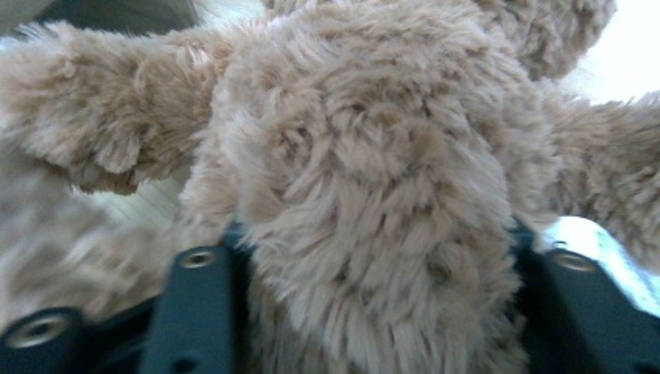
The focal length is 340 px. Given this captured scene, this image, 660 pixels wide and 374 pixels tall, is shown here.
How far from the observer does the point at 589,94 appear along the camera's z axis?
0.569ft

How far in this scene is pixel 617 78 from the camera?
0.175m

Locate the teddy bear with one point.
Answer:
(366, 178)

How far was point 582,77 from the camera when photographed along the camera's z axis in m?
0.178
